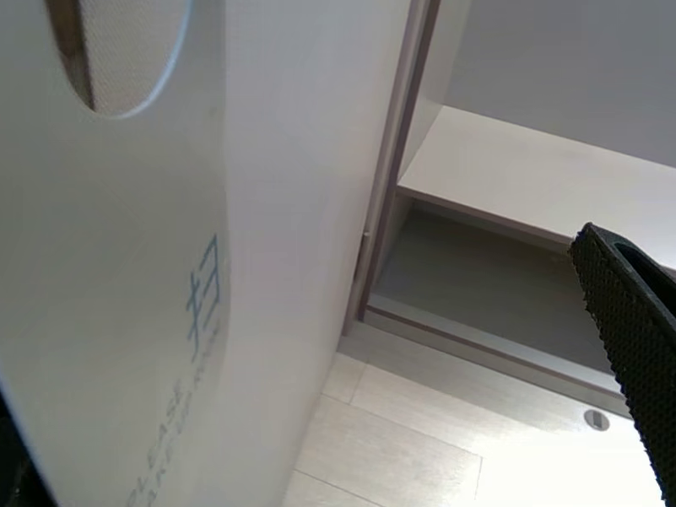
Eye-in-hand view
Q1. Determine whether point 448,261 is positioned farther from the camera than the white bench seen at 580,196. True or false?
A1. true

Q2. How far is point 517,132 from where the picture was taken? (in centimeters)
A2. I'd say 137.8 cm.

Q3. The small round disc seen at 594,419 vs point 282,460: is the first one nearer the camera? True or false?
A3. false

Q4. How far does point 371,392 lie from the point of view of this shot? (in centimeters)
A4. Depth: 117.6 cm.

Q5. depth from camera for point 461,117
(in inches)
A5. Roughly 54.9 in.

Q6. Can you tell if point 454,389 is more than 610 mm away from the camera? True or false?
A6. true

